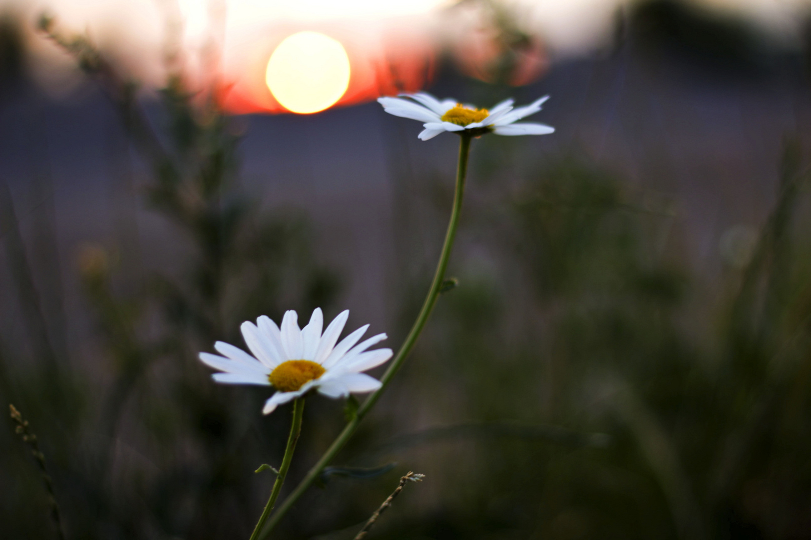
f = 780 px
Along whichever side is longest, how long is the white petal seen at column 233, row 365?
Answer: Roughly 1.7cm at its longest.
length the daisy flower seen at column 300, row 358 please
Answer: Around 4.7cm long.
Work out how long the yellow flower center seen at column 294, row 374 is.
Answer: 1.4cm, roughly.
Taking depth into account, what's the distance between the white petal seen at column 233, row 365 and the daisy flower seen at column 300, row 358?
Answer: I get 1.8cm.
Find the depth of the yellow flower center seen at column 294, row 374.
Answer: The depth is 18.8cm.
